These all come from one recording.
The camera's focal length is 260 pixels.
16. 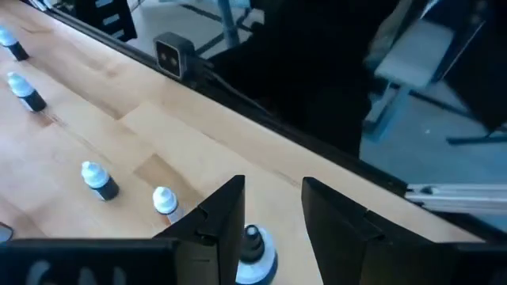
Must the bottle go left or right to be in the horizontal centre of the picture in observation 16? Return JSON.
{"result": "right"}
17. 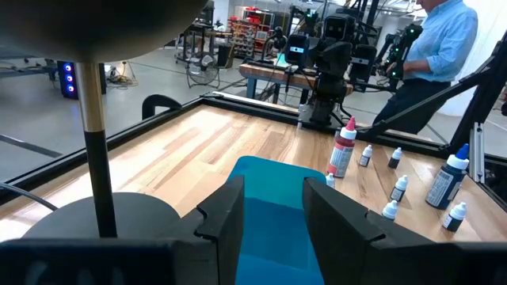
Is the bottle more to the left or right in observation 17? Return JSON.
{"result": "right"}
